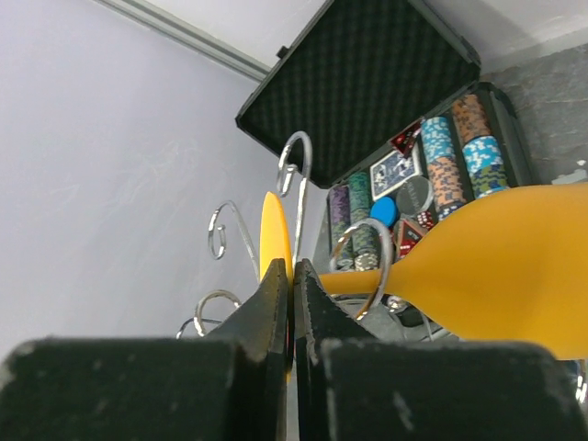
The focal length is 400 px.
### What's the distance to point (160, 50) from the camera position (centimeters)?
The depth is 71.4cm.

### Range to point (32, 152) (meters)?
I'd estimate 0.625m.

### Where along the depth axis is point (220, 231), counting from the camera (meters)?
The depth is 0.764m.

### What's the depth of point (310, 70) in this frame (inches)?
Maybe 22.1in.

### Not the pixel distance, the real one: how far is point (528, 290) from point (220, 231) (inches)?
About 25.8in.

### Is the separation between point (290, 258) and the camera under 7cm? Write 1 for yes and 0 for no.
0

